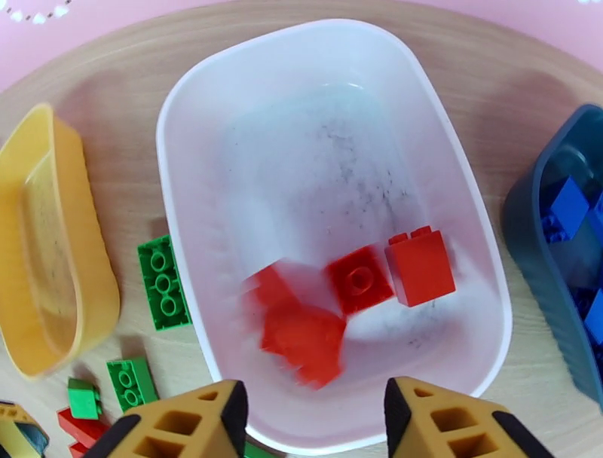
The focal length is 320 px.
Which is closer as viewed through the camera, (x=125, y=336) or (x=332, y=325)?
(x=332, y=325)

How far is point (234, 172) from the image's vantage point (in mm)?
224

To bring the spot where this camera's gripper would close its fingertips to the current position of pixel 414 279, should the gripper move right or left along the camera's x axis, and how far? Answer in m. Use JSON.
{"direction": "right", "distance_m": 0.058}

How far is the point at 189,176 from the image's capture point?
18.5 centimetres

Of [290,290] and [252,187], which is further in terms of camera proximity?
[252,187]

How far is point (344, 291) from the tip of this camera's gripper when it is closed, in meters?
0.09

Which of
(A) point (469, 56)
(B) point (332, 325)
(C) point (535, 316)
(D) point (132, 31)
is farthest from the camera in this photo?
(D) point (132, 31)

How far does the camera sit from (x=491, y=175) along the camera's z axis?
0.21m

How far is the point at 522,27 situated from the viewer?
214 mm

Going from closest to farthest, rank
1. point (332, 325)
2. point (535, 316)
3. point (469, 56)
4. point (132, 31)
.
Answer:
point (332, 325) → point (535, 316) → point (469, 56) → point (132, 31)

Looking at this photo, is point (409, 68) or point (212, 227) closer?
point (409, 68)

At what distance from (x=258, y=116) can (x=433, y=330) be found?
201mm

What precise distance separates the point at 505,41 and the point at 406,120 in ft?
0.60

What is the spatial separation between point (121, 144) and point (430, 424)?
30.1cm

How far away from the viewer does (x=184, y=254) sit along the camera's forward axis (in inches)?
6.19

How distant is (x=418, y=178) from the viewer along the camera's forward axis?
0.675 feet

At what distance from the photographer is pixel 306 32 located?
0.17 m

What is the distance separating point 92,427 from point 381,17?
0.48m

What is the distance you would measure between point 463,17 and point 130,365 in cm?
44.0

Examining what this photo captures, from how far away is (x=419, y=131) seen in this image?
18.4cm

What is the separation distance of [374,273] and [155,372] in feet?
0.62

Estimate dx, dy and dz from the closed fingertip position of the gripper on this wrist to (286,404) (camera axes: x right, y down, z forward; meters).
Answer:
(-0.018, 0.056, 0.089)

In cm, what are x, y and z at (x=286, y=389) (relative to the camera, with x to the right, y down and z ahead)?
(-1.6, 10.1, 19.4)

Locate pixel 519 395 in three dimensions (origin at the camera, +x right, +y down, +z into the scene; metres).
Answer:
(0.173, 0.130, 0.190)

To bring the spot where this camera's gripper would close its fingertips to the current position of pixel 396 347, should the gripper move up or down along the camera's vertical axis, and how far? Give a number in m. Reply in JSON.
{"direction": "down", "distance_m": 0.026}

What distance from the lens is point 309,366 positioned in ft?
0.51

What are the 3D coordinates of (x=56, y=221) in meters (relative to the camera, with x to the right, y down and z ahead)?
(-0.259, -0.016, 0.239)
